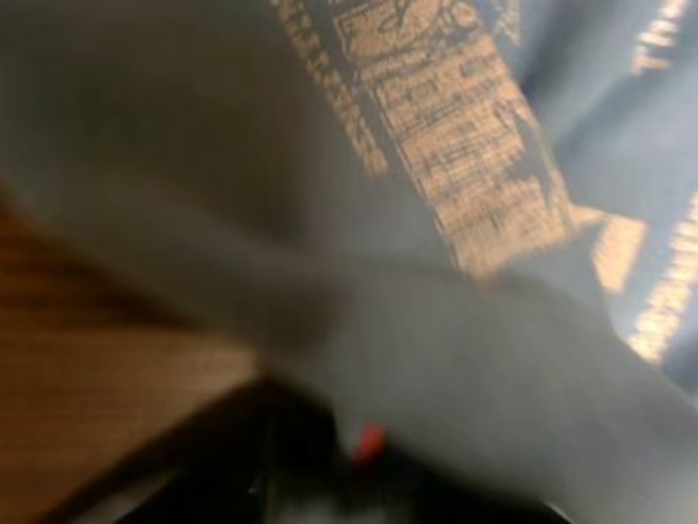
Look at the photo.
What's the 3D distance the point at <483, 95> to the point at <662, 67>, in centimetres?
4.1
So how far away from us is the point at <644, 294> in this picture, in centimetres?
12.3
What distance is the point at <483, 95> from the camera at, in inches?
3.7
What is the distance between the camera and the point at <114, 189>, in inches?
3.4
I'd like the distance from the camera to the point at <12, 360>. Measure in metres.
0.093
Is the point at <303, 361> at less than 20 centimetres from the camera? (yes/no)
yes
